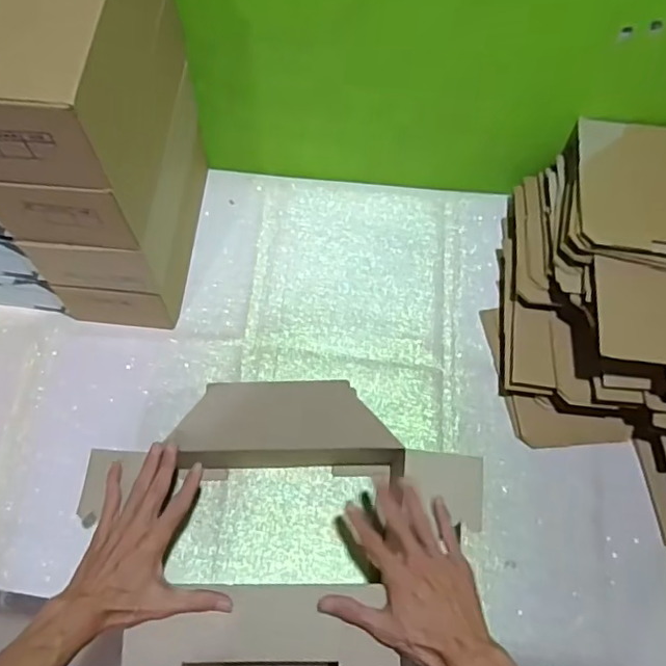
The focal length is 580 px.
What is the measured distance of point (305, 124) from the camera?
76.4 centimetres

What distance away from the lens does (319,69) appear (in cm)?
69.2

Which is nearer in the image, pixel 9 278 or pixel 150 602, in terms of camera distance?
pixel 150 602

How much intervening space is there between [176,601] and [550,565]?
433mm

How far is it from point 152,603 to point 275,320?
1.292ft

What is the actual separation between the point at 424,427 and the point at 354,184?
1.233 ft

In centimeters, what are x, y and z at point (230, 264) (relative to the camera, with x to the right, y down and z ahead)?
(-15.0, -9.5, 82.0)

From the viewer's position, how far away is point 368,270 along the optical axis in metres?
0.838

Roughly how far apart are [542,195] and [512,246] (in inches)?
2.83

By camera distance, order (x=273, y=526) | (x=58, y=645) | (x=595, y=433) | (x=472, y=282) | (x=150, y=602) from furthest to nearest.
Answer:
(x=472, y=282) → (x=595, y=433) → (x=273, y=526) → (x=150, y=602) → (x=58, y=645)

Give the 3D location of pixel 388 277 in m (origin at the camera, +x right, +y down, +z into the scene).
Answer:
(0.071, -0.075, 0.837)

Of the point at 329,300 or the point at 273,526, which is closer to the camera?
the point at 273,526

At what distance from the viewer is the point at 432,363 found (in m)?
0.786

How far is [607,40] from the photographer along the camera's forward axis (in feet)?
2.143

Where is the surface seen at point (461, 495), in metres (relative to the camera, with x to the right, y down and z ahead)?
(0.128, 0.168, 0.609)

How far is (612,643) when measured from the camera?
2.216ft

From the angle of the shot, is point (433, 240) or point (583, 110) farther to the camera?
point (433, 240)

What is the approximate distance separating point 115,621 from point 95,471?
0.174 m

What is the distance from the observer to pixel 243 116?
79.1 centimetres

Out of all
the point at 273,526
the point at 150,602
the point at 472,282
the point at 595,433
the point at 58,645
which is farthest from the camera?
the point at 472,282

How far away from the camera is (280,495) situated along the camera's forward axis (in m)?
0.697

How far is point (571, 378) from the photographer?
0.720 m

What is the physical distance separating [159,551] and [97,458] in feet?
0.484
